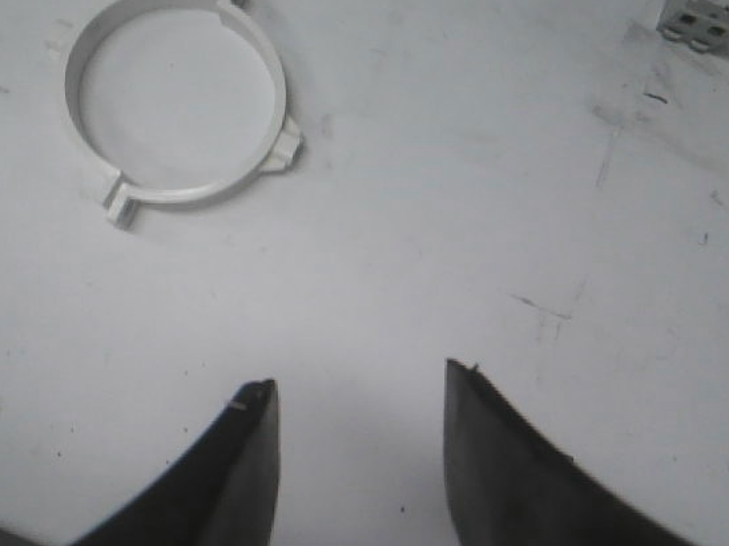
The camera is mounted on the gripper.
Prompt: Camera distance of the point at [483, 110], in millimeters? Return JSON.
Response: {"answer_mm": 377}

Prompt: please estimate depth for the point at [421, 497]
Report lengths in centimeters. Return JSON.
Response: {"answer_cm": 34.2}

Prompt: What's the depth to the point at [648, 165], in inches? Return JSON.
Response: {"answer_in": 15.0}

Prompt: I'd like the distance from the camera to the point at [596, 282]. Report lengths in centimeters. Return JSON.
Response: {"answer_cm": 36.8}

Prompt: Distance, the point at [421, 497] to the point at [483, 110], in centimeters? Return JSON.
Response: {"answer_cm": 21.5}

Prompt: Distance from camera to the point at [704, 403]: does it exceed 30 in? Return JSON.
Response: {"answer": false}

